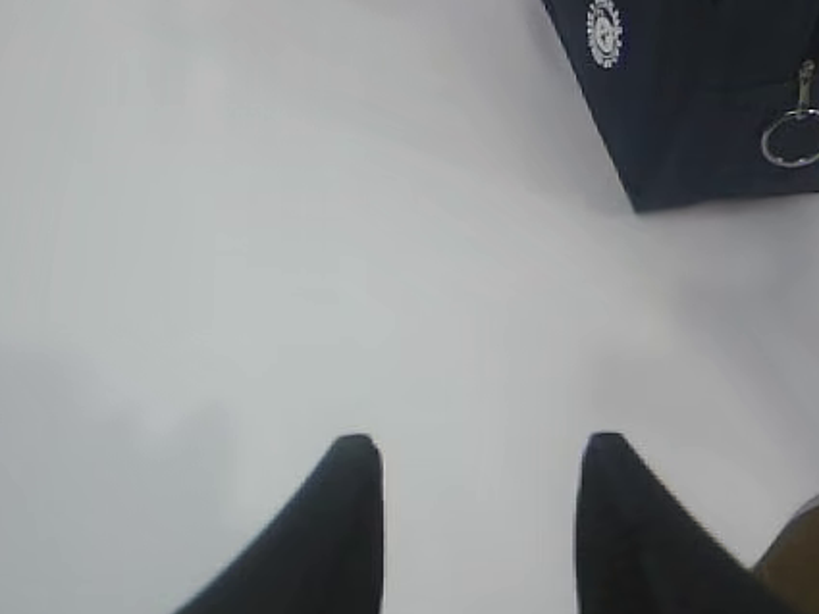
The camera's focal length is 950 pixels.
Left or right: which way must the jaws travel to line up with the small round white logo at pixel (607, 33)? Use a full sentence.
For alignment with the small round white logo at pixel (607, 33), the direction of travel is right.

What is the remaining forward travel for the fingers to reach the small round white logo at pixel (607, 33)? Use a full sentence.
Projected onto the approach axis, the distance from the fingertips to the small round white logo at pixel (607, 33) comes to 315 mm.

